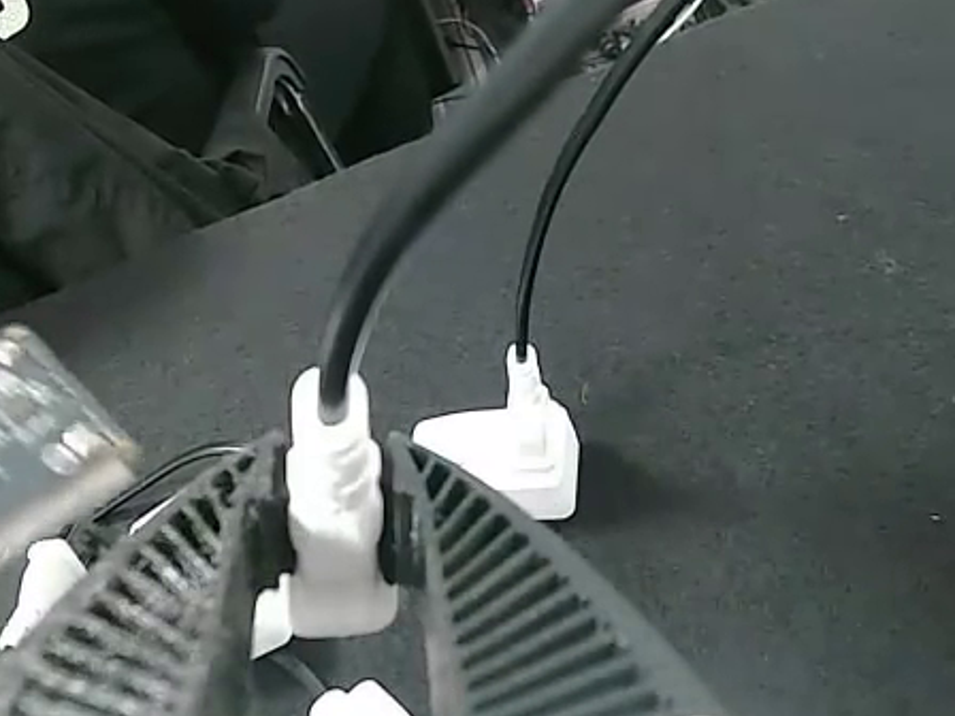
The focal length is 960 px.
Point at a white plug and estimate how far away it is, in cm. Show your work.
Position in the image: (519, 448)
Opposite edges: (487, 409), (573, 512)
Size in the image = √((573 − 487)² + (512 − 409)²) = 134 px
Actual size ≈ 3.8 cm
Depth = focal length × actual size / size in the image = 960 × 3.8 / 134 = 27.2 cm
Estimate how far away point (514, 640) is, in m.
0.095
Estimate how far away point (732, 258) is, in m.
0.315
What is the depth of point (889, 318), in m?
0.277
